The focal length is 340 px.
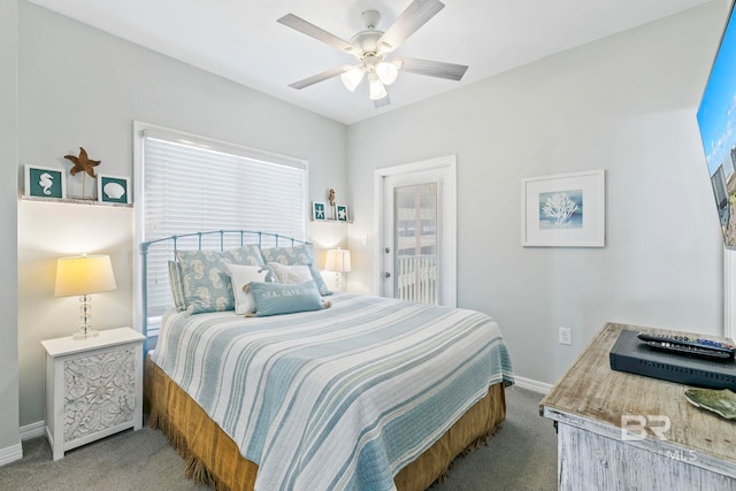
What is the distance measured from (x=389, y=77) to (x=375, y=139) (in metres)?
1.88

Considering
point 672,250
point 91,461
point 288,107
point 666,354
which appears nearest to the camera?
point 666,354

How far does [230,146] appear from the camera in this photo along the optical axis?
10.3 ft

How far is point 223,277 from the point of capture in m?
2.48

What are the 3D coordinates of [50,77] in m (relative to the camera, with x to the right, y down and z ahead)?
(-2.07, -1.10, 2.21)

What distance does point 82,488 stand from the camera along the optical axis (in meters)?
1.70

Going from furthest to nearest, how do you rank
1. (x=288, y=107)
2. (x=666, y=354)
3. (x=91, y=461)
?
(x=288, y=107) → (x=91, y=461) → (x=666, y=354)

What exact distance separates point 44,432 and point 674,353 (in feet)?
11.0

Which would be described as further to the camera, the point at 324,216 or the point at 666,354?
the point at 324,216

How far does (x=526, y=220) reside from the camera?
2863mm

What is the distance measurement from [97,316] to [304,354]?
1.85 metres

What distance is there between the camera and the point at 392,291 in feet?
12.9

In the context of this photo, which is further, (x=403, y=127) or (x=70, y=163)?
(x=403, y=127)

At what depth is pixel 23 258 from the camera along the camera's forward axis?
2115 mm

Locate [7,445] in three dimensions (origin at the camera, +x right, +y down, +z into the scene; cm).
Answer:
(-200, 111, 189)

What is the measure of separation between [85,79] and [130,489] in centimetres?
257

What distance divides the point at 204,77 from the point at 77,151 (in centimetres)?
119

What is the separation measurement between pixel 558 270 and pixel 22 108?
152 inches

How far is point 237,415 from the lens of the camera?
155 cm

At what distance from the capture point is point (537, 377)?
284 cm

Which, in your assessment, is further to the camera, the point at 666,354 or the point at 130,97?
the point at 130,97

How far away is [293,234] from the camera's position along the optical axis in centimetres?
372

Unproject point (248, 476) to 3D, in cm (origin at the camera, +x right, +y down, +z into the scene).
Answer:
(-52, 100, 147)
